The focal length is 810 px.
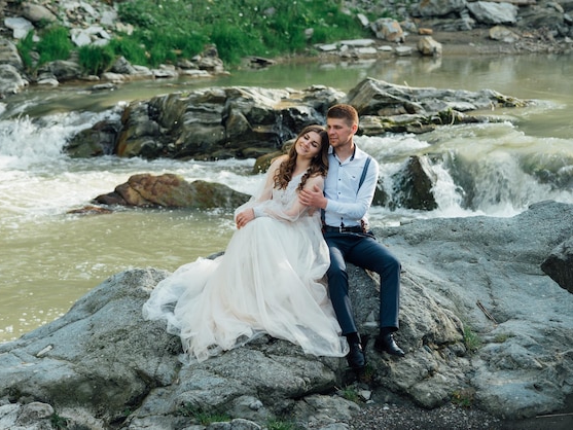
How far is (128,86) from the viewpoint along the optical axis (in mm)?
24161

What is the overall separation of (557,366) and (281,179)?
7.55 feet

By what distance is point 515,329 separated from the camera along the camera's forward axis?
5.92m

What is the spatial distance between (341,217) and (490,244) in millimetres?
2160

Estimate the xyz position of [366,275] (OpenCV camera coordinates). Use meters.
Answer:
(0.58, 0.43, 5.82)

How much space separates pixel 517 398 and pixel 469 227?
276 centimetres

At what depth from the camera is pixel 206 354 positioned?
206 inches

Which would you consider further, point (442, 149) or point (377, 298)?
point (442, 149)

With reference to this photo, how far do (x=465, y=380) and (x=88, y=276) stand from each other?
6.16 metres

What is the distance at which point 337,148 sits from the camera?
19.6 ft

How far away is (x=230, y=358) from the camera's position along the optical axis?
5.15m

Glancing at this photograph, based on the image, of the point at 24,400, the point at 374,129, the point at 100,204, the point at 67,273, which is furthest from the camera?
the point at 374,129

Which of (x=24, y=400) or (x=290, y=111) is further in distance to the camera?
(x=290, y=111)

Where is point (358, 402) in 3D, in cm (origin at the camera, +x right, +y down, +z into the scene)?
(46, 119, 514)

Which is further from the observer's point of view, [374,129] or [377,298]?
[374,129]

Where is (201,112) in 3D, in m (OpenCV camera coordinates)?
(-1.93, -2.31, 18.29)

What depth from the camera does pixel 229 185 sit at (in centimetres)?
1500

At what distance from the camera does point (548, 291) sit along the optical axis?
6.72 metres

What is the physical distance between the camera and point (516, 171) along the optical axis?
14.0 metres

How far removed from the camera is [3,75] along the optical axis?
2397 cm

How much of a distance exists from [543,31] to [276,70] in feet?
42.6

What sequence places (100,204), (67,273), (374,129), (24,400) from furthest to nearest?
(374,129) > (100,204) > (67,273) > (24,400)

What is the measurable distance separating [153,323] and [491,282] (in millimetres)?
2900
